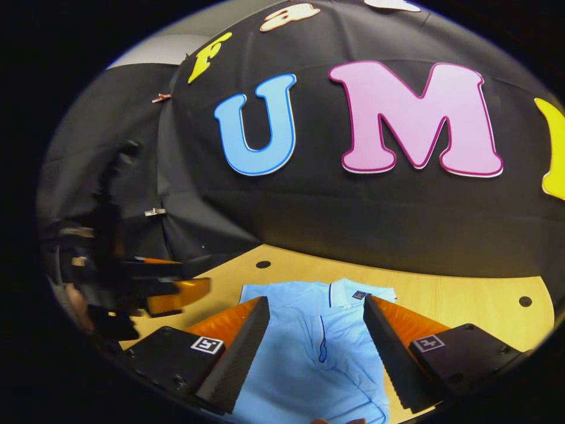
The spot at pixel x=177, y=168 appears at a camera distance of 77.0 centimeters.
From the spot at pixel x=378, y=240 to the spot at pixel x=177, y=168 it is 88.0 centimeters.
In this image, the spot at pixel x=245, y=274 is behind the spot at pixel x=408, y=244 by roughly 19.4 centimeters.
From where the picture was taken, the spot at pixel x=426, y=159 is about 28.1 centimeters away.
From the viewpoint of this photo, the spot at pixel x=175, y=133 is 72.3 centimeters away.
The distance of the spot at pixel x=408, y=244 from the spot at pixel x=175, y=133 is about 103.7 centimeters.
